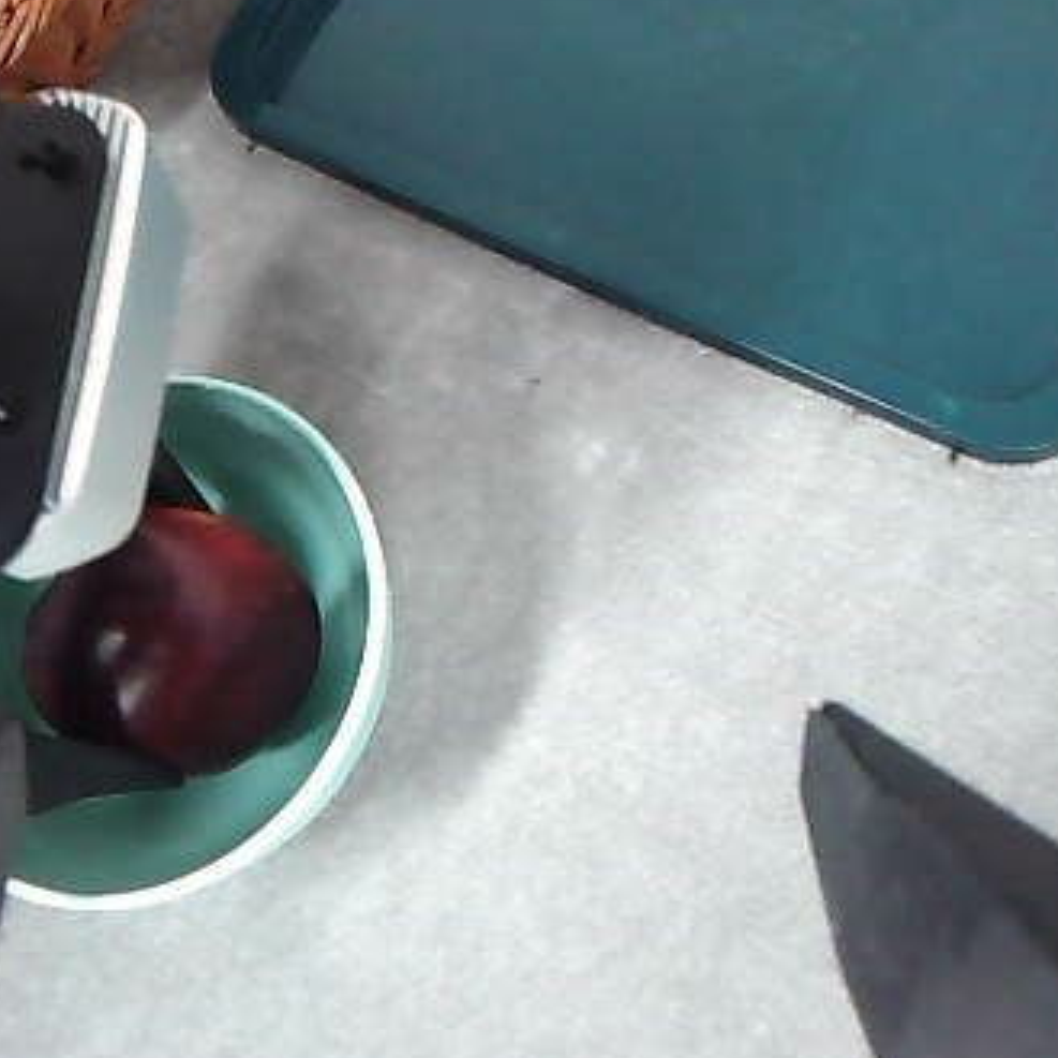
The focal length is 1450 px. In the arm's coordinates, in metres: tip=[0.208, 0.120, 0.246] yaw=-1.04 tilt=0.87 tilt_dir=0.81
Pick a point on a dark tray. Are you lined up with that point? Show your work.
Dark tray: pixel (773, 62)
Going straight down, the gripper lands at: (720, 980)
Offset right in the picture ≈ 0.035 m
Offset up in the picture ≈ 0.228 m
Picture right, in the arm's axes = (cos(yaw), sin(yaw)) = (cos(-1.04), sin(-1.04)) = (0.506, -0.862)
Picture up, in the arm's axes = (-sin(yaw), cos(yaw)) = (0.862, 0.506)
Move = offset right × picture right + offset up × picture up = 0.035 × (0.506, -0.862) + 0.228 × (0.862, 0.506) = (0.214, 0.085) m
New position = tip + move = (0.208, 0.120) + (0.214, 0.085) = (0.422, 0.205) m
Length of the move = √(0.214² + 0.085²) = 0.230 m
Lined up (within 0.02 m)? 0.230 ≥ 0.02, so no
